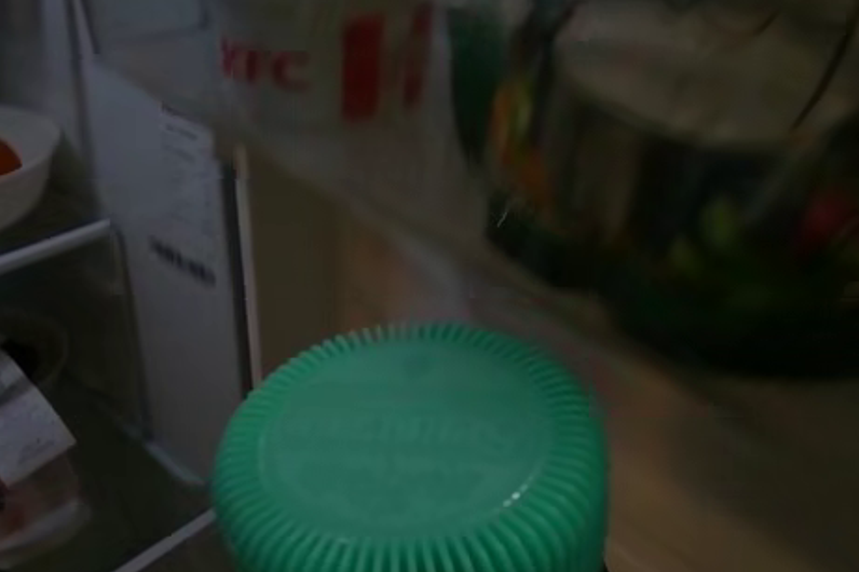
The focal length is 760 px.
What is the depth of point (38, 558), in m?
0.536
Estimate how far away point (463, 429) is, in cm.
6.4
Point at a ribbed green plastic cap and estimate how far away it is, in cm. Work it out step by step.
Pixel: (410, 479)
Edges: (218, 517), (604, 517)
Size in pixels = 604 - 218 = 386 px
Actual size ~ 3.2 cm
Depth = focal length * actual size / size in pixels = 760 * 3.2 / 386 = 6.3 cm
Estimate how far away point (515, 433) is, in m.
0.063
